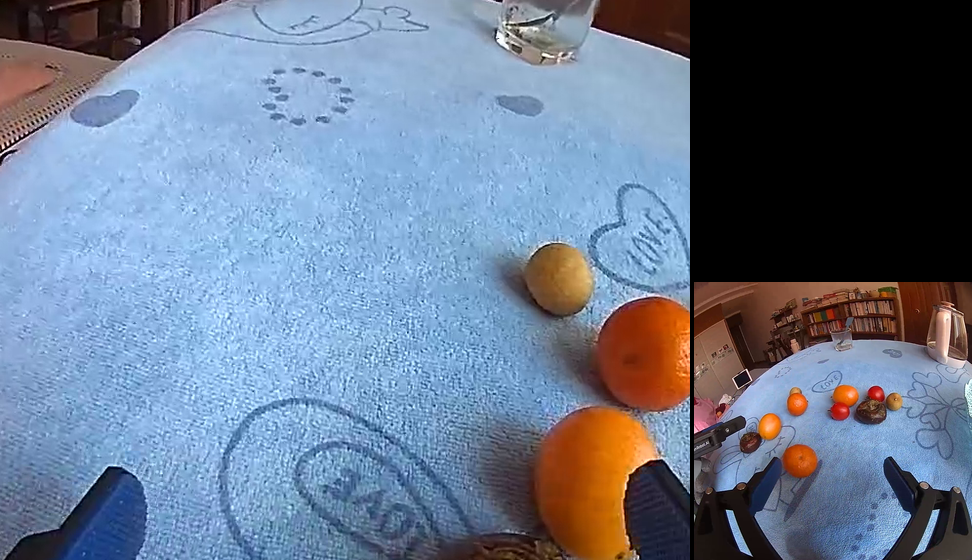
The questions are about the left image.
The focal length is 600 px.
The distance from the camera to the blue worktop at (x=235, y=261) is 0.216 m.
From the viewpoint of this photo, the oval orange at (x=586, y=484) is 0.136 m away.
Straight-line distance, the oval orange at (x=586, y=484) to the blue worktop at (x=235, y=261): 0.141 m.
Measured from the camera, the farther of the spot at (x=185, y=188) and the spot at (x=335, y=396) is the spot at (x=185, y=188).
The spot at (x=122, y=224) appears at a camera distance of 0.222 m.
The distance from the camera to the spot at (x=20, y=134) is 0.933 m.
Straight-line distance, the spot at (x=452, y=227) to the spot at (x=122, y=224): 0.134 m.
